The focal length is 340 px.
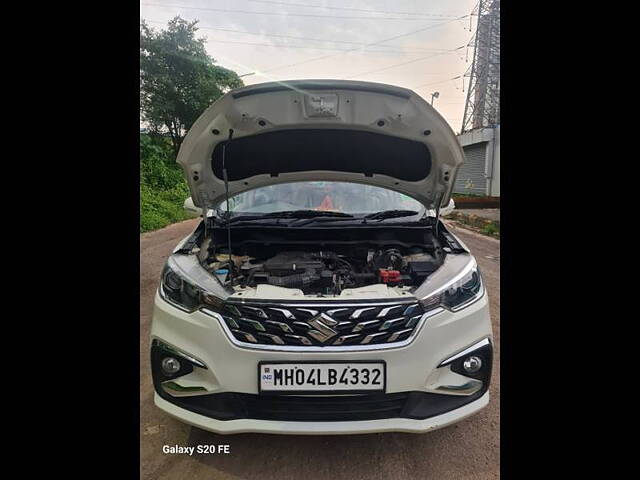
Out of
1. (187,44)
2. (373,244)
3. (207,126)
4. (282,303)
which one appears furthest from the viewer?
(187,44)

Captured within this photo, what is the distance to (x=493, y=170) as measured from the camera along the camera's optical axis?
6.27m

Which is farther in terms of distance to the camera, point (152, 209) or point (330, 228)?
point (152, 209)

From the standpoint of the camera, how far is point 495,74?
144 inches

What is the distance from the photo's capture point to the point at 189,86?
3660 millimetres

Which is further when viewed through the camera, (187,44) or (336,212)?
(187,44)

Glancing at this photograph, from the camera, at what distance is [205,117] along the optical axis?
171 centimetres

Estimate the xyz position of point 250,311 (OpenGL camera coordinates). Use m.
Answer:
(-0.27, -0.28, -1.33)

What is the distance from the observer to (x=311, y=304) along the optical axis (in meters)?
1.32

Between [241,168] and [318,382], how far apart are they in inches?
56.1

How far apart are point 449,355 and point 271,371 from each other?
2.32ft

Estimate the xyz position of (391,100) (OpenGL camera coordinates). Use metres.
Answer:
(0.36, 0.70, -1.70)

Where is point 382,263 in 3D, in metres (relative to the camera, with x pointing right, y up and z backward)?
(0.35, -0.13, -1.90)

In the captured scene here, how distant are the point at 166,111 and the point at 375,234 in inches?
102

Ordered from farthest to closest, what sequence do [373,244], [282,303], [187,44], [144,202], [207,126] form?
[144,202], [187,44], [373,244], [207,126], [282,303]

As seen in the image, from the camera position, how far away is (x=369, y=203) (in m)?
2.27

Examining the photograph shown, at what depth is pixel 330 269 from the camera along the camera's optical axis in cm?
184

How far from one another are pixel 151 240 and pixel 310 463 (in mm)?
3682

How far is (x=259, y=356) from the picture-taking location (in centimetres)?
128

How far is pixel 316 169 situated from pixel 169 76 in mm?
2447

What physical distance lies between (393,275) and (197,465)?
4.13 feet

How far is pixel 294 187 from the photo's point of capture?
2.26 metres
